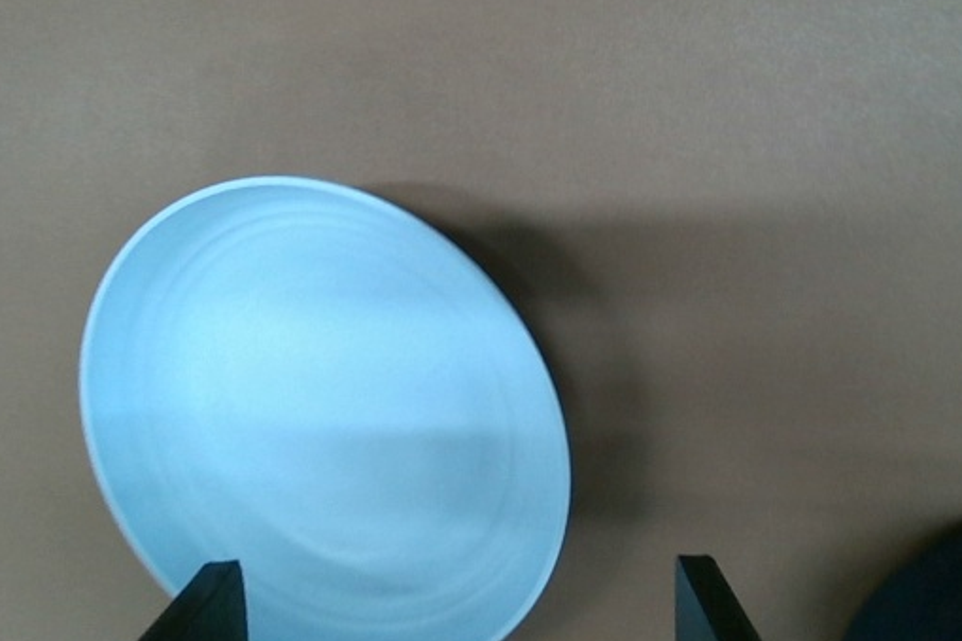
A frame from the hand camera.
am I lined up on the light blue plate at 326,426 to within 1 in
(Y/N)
N

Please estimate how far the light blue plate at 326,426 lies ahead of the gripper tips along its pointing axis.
around 5 in

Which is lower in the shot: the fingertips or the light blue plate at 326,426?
the fingertips

